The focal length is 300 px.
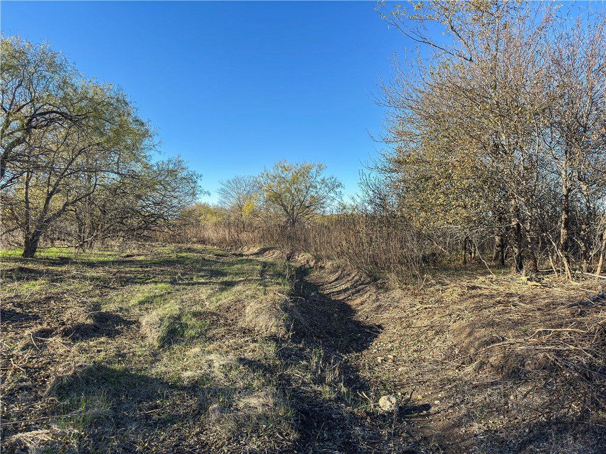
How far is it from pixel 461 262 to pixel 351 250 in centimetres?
379

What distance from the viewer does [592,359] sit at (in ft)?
10.0

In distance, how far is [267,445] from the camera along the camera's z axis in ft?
7.86

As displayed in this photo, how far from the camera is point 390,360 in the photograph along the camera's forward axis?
4.41 meters

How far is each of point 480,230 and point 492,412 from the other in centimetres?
533

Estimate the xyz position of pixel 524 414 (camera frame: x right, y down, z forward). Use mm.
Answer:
(2113, 1785, 2814)

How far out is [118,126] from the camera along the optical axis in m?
11.8

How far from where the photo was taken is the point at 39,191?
929 cm

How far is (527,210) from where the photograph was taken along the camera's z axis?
603 cm

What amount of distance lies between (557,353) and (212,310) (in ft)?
17.2

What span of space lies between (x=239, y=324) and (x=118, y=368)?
79.3 inches

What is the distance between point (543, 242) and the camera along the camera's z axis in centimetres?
723

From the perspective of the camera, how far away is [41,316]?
14.8ft

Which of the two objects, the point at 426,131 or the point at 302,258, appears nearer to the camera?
the point at 426,131

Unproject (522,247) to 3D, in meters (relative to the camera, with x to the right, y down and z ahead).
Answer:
(5.54, 0.52, 7.46)

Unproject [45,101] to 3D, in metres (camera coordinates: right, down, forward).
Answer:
(-7.61, -3.71, 8.72)

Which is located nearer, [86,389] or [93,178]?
[86,389]

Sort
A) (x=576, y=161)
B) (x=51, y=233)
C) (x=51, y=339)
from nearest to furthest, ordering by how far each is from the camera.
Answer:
(x=51, y=339), (x=576, y=161), (x=51, y=233)

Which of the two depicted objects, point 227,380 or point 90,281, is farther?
point 90,281

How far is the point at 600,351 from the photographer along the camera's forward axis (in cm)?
310

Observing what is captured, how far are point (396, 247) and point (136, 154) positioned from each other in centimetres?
1369

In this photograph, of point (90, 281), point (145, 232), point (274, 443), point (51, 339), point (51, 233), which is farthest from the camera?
point (145, 232)

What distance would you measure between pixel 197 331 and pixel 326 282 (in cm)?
583
